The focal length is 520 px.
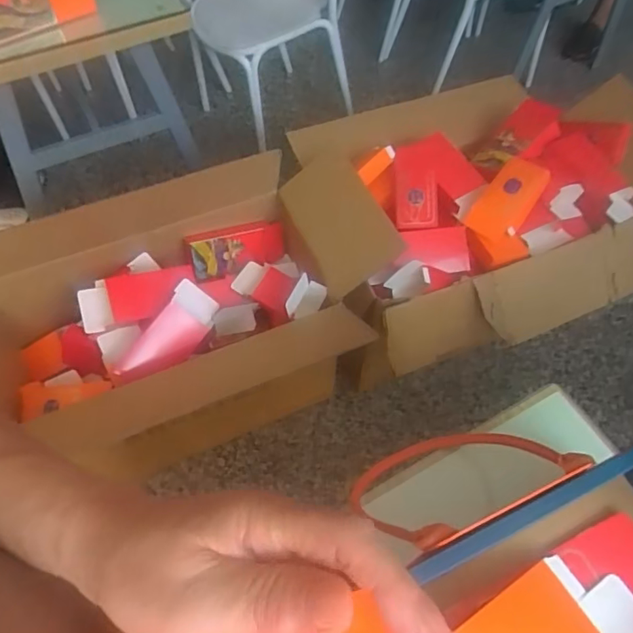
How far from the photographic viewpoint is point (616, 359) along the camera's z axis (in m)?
1.493

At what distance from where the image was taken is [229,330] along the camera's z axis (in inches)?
47.09

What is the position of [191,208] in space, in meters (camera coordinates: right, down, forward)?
(-0.291, -0.252, 1.214)

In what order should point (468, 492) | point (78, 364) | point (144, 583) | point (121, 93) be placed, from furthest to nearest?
point (121, 93) > point (78, 364) > point (468, 492) > point (144, 583)

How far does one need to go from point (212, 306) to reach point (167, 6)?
0.742 m

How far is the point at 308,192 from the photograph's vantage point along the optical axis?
4.248 feet

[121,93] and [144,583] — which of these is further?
[121,93]

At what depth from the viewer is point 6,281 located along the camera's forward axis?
3.779ft

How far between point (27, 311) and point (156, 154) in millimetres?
979

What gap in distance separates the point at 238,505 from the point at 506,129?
1340 millimetres

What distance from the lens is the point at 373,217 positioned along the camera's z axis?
117.4 cm

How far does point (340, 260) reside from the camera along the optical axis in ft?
3.958

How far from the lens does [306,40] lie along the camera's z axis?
7.896 ft

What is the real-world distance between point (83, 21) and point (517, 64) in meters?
1.986

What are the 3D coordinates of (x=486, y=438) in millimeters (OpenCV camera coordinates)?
(208, 149, 640)

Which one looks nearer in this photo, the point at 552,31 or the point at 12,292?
the point at 12,292

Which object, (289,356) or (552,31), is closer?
(289,356)

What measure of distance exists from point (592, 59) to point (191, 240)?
203.7 centimetres

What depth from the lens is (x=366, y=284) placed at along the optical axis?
43.09 inches

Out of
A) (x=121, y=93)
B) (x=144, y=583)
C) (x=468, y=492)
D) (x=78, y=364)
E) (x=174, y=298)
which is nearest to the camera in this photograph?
(x=144, y=583)

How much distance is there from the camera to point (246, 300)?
47.43 inches

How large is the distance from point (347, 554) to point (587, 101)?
143.8 centimetres

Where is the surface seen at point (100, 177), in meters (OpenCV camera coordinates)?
(-0.823, -0.528, 1.993)
